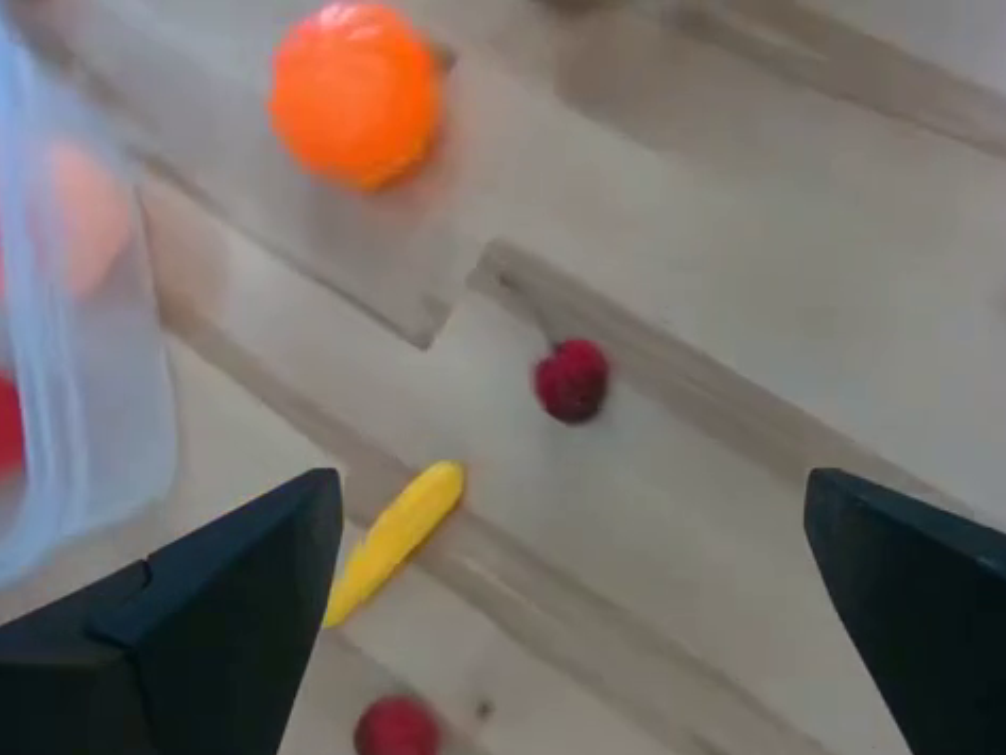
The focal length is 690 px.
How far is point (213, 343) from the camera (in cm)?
23.6
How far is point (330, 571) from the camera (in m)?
0.10
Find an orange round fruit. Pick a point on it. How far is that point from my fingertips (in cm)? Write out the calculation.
Where the fingertips would meet: at (595, 498), depth ≈ 10.9 cm
Orange round fruit: at (354, 105), depth ≈ 19.3 cm
Ahead = object depth − fingertip depth = 19.3 − 10.9 = 8.4 cm
Right of the fingertips ≈ -5.9 cm
Down from the fingertips ≈ -9.6 cm
Total distance = √(ahead² + right² + down²) = √(8.4² + (-5.9)² + (-9.6)²) = 14.1 cm
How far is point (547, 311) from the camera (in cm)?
20.9
